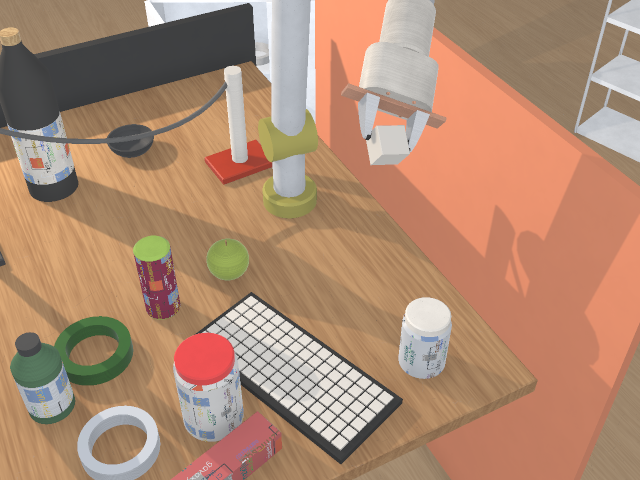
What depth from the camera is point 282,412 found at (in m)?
1.08

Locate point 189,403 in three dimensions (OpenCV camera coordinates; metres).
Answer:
(-0.165, 0.207, 1.009)

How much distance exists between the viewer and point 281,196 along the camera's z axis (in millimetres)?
1383

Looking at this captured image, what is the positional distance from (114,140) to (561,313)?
2.618 feet

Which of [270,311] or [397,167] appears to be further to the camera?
[397,167]

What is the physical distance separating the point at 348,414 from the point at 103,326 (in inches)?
15.41

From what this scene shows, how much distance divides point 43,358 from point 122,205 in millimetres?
449

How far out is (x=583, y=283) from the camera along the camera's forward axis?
4.111 feet

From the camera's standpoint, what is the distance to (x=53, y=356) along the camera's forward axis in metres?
1.04

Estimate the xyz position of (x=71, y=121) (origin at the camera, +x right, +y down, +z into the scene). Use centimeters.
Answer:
(-50.2, -23.9, 160.8)

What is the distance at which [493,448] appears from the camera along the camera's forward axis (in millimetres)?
1715

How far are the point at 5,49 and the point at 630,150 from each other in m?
2.35

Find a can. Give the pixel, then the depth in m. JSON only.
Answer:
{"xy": [157, 277], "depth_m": 1.157}

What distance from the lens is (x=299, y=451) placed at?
1056 mm

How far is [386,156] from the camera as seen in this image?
3.063 feet

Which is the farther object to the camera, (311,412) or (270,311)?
(270,311)

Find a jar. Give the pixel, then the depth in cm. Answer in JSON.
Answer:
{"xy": [425, 338], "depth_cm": 108.0}

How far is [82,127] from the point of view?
159.3 cm

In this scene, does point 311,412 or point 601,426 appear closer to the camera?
point 311,412
